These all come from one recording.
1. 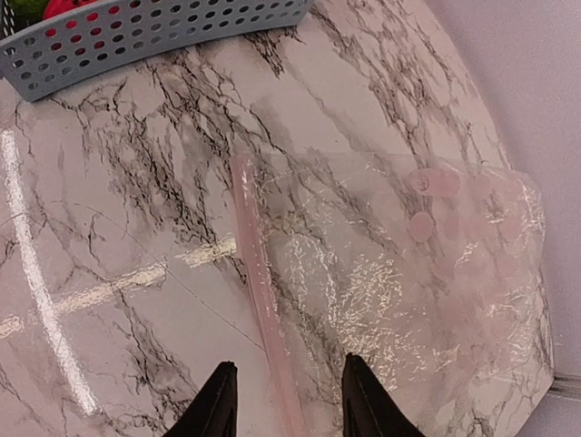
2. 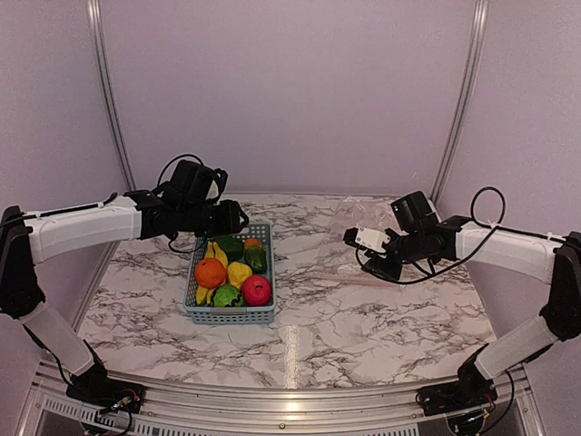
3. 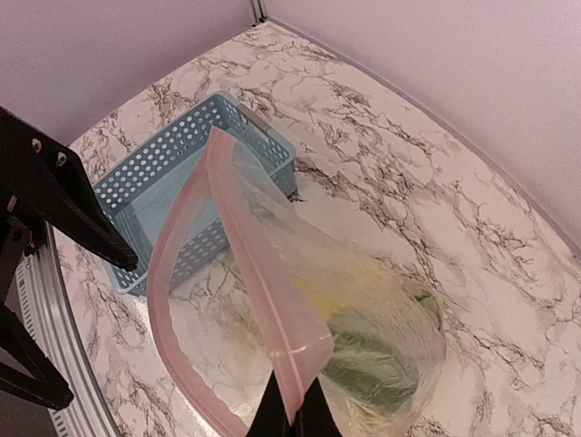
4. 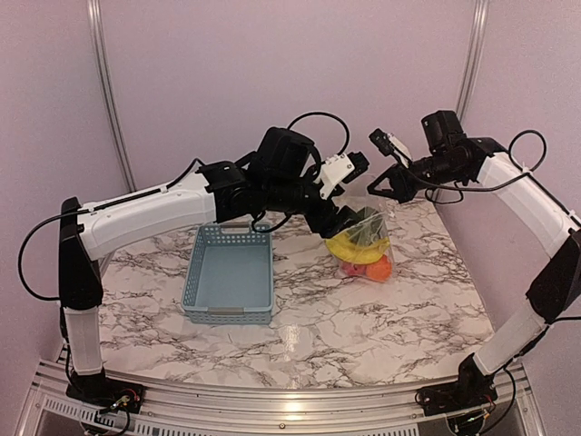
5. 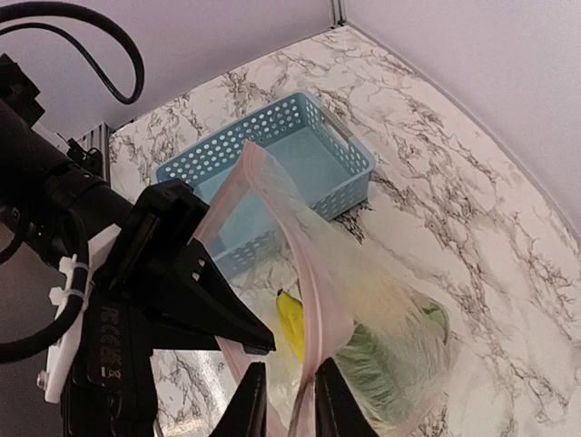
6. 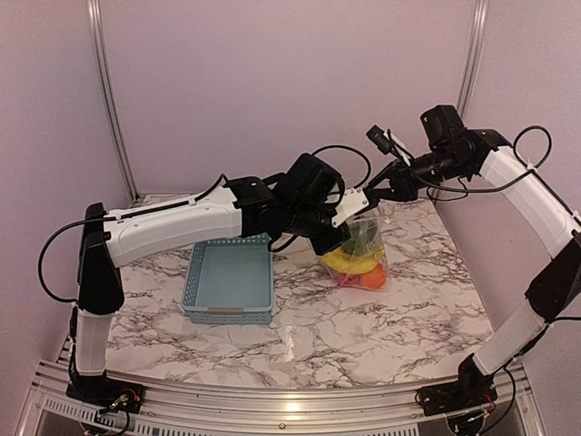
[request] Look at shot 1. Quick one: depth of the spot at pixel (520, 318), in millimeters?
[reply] 326 mm.
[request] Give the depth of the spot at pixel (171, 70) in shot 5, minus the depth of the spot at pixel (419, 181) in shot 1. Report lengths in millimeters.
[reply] 433 mm.
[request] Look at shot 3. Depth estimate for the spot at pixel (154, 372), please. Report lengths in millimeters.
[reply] 373 mm.
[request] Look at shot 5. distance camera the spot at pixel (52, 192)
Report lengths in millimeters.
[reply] 128 mm.
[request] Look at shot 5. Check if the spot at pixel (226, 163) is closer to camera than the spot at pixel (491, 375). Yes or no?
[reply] No.
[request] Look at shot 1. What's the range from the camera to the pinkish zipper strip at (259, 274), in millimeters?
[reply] 226 mm.
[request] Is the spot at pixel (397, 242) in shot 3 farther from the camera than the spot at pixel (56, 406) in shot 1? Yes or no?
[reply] Yes.
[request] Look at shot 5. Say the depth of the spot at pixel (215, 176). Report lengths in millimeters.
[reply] 551 mm.
